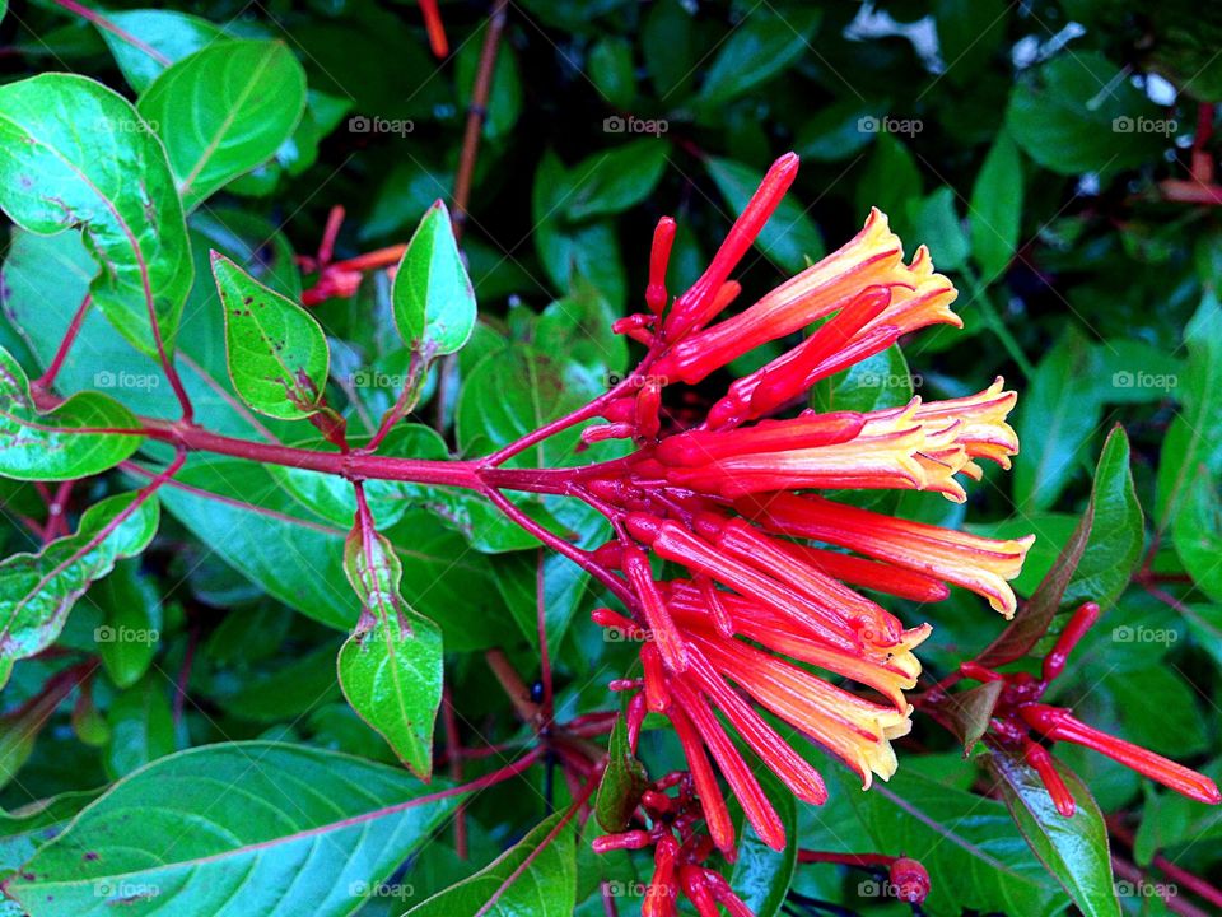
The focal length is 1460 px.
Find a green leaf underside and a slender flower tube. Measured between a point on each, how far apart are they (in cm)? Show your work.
Green leaf underside: pixel (391, 656), depth ≈ 12.9 cm
Slender flower tube: pixel (898, 541), depth ≈ 12.1 cm
Offset across the image ≈ 4.4 cm
Depth offset = 12.9 - 12.1 = 0.8 cm
Total distance = sqrt(offset across the image^2 + depth offset^2) = sqrt(4.4^2 + 0.8^2) = 4.5 cm
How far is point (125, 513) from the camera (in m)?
0.142
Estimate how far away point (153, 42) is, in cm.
17.1
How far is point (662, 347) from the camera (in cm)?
12.6
